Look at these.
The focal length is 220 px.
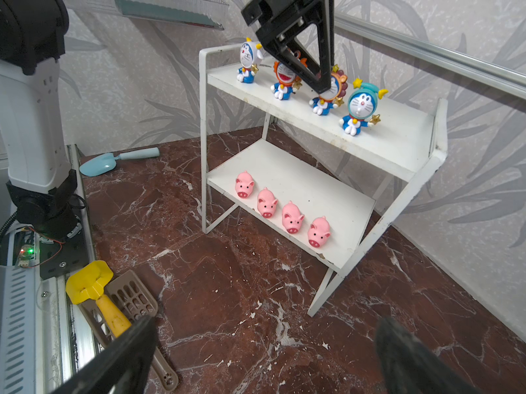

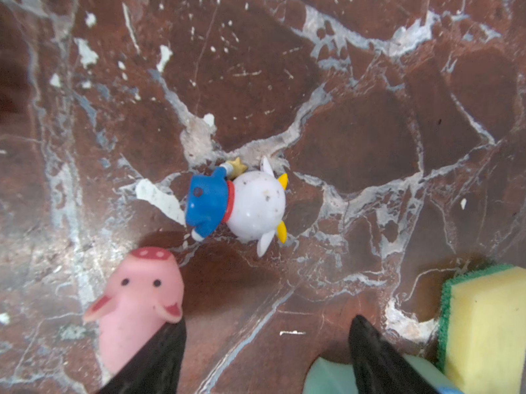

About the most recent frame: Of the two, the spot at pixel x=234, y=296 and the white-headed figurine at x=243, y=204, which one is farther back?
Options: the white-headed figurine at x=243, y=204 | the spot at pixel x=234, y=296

the spot at pixel x=234, y=296

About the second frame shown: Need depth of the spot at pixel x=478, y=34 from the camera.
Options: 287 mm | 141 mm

141 mm

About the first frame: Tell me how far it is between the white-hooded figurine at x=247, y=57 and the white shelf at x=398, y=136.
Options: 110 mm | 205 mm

205 mm

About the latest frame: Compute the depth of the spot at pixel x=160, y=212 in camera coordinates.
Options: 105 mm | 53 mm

105 mm

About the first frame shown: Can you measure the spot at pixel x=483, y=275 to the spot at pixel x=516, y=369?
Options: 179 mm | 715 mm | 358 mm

179 mm

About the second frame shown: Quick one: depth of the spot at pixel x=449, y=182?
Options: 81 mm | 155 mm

155 mm

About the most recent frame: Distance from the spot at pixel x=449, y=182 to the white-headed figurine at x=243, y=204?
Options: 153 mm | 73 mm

153 mm

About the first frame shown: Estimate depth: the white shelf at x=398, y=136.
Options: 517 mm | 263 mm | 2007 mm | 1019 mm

263 mm

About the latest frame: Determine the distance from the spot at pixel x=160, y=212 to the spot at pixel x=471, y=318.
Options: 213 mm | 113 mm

213 mm

